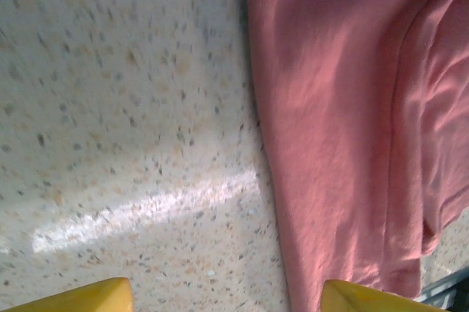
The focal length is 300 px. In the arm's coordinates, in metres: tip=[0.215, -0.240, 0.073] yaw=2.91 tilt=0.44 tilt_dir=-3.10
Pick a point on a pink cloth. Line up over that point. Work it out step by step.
Pink cloth: at (361, 80)
Going straight down, the gripper lands at: (173, 214)
Gap right in the image ≈ 0.103 m
Gap up in the image ≈ 0.061 m
Image right, in the arm's axes = (cos(yaw), sin(yaw)) = (cos(2.91), sin(2.91)) = (-0.973, 0.230)
Image up, in the arm's axes = (-sin(yaw), cos(yaw)) = (-0.230, -0.973)
Move = gap right × image right + gap up × image up = 0.103 × (-0.973, 0.230) + 0.061 × (-0.230, -0.973) = (-0.114, -0.036) m
Goal = tip + move = (0.215, -0.240) + (-0.114, -0.036) = (0.101, -0.276) m
Length of the move = √((-0.114)² + (-0.036)²) = 0.120 m
Lined up before the move (within 0.02 m)? 0.120 ≥ 0.02, so no
